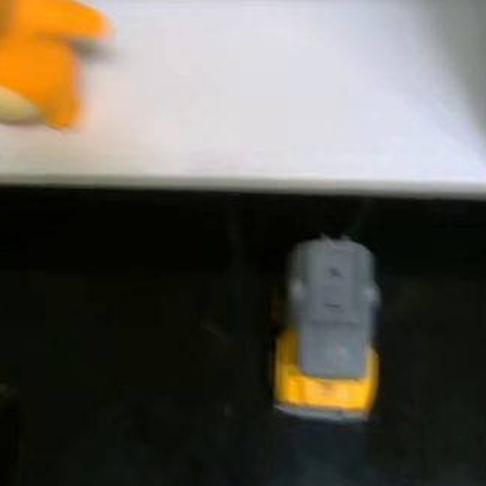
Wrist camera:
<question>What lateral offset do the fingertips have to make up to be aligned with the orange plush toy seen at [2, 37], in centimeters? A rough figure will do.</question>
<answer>Maybe 12 cm left.</answer>
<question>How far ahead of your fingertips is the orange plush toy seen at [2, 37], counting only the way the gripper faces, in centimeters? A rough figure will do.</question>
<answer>Looks like 18 cm.</answer>
